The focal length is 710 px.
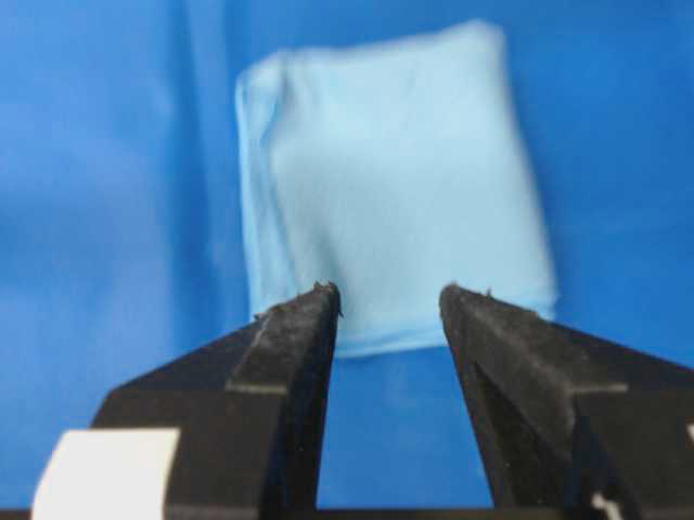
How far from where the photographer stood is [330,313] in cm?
13.1

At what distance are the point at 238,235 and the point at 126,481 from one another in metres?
0.28

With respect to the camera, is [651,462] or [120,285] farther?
[120,285]

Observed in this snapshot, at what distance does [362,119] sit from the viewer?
351mm

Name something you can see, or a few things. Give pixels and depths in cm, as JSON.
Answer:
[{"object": "towel", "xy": [396, 184], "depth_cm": 34.3}]

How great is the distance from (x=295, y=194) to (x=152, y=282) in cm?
8.1

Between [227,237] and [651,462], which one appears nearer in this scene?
[651,462]

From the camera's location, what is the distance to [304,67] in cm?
35.3

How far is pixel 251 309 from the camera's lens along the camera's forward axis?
33.8cm

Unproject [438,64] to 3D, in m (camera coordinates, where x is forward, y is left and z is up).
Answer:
(0.349, -0.047, 0.102)

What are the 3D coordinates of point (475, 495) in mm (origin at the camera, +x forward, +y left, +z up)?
(316, -60, -101)

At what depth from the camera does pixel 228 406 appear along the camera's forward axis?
0.08m

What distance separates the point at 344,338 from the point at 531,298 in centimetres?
8.7

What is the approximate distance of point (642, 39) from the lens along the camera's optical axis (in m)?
0.39

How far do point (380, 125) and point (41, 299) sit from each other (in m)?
0.18

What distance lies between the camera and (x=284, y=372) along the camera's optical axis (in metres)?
0.09

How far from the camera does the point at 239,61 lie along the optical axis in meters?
0.38
